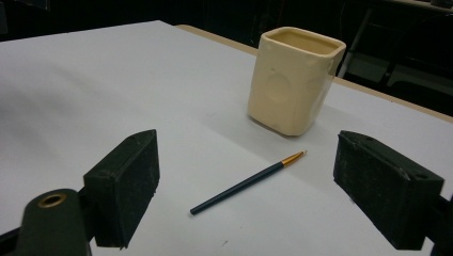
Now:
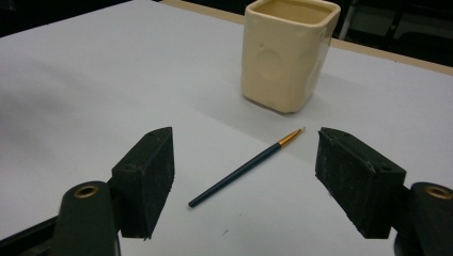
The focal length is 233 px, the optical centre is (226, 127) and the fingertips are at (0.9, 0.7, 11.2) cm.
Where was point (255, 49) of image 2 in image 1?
[266, 72]
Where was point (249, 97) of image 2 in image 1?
[254, 118]
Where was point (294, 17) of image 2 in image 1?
[305, 48]
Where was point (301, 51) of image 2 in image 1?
[309, 78]
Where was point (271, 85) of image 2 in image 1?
[278, 108]
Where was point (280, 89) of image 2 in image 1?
[286, 111]
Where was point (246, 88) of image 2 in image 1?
[252, 108]
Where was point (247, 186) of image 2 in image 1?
[249, 200]
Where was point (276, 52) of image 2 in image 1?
[285, 77]
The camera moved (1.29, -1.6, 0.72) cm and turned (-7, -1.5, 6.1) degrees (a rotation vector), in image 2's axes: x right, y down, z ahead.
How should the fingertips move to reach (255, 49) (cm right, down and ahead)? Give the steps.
In image 1: (266, 72)
Lens distortion: small
Without the rotation = (266, 72) rotated by (7, 1.5, -6.1) degrees = (266, 36)
Disparity in y = 36 − 49 = -13 px
Pixels from centre = 36 − 127 = -91 px
Depth = (focal length × move down − pixels from centre × move ahead) / disparity = (233 × (-1.6) − (-91) × 0.72) / (-13) = (-372.8 − (-65.52)) / (-13) = -307.28 / (-13) = 23.6 cm
Right of the camera = (x − centre x) × depth / focal length = (255 − 226) × 23.6 / 233 = 2.9 cm
Down from the camera = (y − centre y) × depth / focal length = (49 − 127) × 23.6 / 233 = -7.9 cm
From the fingertips = (right, down, depth) − fingertips = (2.9, -7.9, 23.6) − (0.9, 0.7, 11.2) = (2.0, -8.6, 12.4) cm
Is that point where the fingertips would close? no
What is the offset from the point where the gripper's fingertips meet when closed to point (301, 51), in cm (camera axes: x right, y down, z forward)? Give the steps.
In image 1: (309, 78)
Lens distortion: small
Without the rotation = (309, 78) rotated by (7, 1.5, -6.1) degrees = (312, 37)
Disparity in y = 37 − 51 = -14 px
Pixels from centre = 37 − 127 = -90 px
Depth = (focal length × move down − pixels from centre × move ahead) / disparity = (233 × (-1.6) − (-90) × 0.72) / (-14) = (-372.8 − (-64.8)) / (-14) = -308 / (-14) = 22.0 cm
Right of the camera = (x − centre x) × depth / focal length = (301 − 226) × 22.0 / 233 = 7.1 cm
Down from the camera = (y − centre y) × depth / focal length = (51 − 127) × 22.0 / 233 = -7.2 cm
From the fingertips = (right, down, depth) − fingertips = (7.1, -7.2, 22.0) − (0.9, 0.7, 11.2) = (6.2, -7.9, 10.8) cm
Is that point where the fingertips would close? no
